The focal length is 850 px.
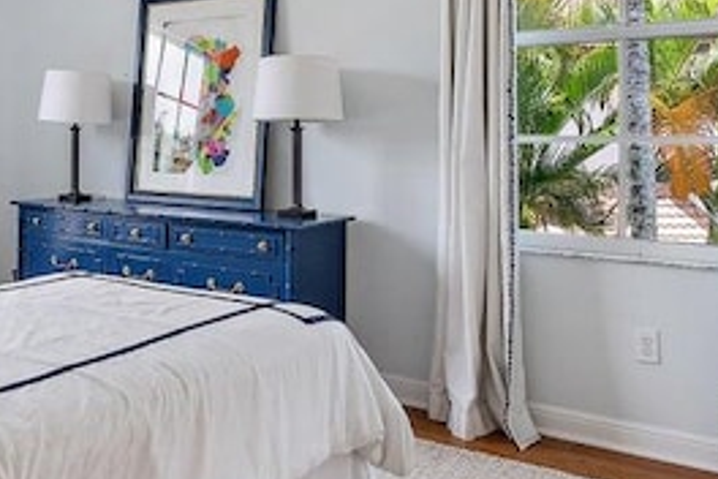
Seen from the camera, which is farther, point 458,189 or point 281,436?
point 458,189

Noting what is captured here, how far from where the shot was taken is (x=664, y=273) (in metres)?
3.35

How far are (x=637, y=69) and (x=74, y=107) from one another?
2.51 meters

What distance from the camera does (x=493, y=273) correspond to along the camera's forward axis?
11.2 feet

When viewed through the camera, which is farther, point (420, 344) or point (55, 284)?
point (420, 344)

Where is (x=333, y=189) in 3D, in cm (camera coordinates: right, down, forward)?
(-13, -23, 383)

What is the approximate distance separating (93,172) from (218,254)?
4.42 feet

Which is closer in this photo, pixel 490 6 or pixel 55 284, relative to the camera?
pixel 55 284

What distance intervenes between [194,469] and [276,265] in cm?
180

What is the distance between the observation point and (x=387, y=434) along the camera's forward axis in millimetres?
2302

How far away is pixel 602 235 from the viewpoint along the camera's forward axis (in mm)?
3485

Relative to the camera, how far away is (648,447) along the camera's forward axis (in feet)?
11.2

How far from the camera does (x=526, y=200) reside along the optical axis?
3604 mm

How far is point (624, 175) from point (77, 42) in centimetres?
285

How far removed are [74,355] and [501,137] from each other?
209 cm

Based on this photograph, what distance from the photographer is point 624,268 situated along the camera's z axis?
341 centimetres

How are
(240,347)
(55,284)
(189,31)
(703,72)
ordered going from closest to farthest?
(240,347) → (55,284) → (703,72) → (189,31)

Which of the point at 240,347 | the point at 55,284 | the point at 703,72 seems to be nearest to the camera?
the point at 240,347

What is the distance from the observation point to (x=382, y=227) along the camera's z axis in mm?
3754

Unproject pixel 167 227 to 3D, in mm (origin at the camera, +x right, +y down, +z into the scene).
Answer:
(-832, -51, 3591)

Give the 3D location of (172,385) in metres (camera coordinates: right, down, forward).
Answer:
(-0.36, 0.28, 1.62)

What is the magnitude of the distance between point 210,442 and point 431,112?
2.22 meters

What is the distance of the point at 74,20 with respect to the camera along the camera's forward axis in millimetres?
4432
